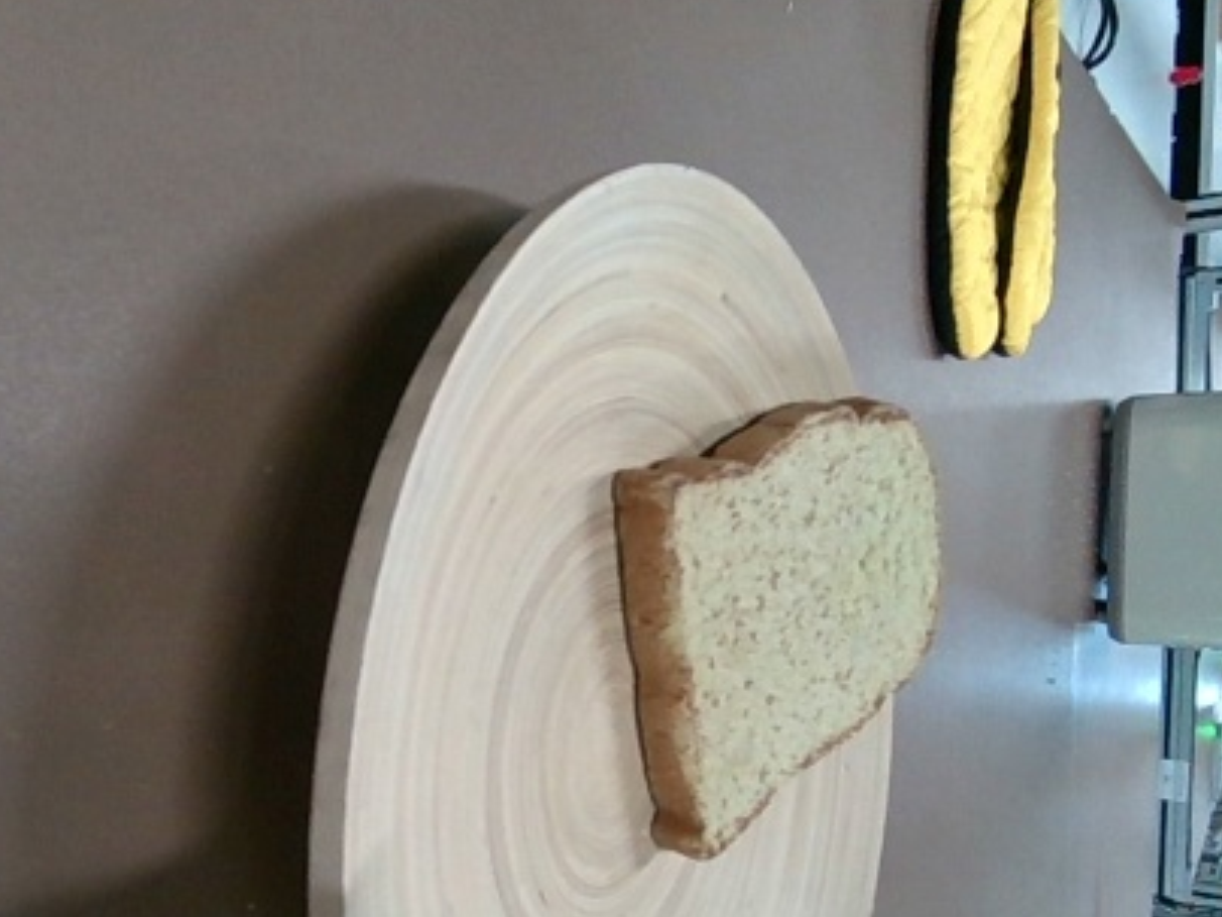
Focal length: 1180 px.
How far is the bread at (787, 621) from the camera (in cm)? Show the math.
Actual span ≈ 11.3 cm
Edges: (760, 417), (807, 765)
Apparent span = √((807 - 760)² + (765 - 417)²) = 351 px
Distance = focal length · actual span / apparent span = 1180 · 11.3 / 351 = 38.0 cm
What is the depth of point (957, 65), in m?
0.61
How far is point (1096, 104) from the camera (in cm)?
106.4
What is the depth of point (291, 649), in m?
0.25
